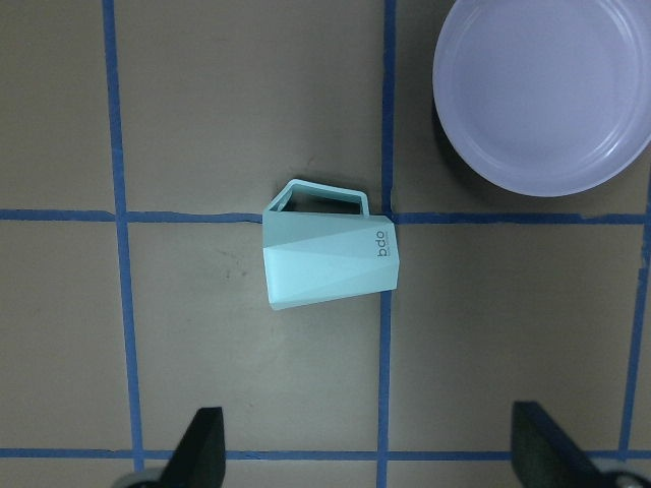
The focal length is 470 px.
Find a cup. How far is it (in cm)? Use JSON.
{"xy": [326, 268], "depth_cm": 36.7}
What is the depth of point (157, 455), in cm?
47.1
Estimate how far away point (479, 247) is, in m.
0.44
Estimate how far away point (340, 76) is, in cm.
41.1
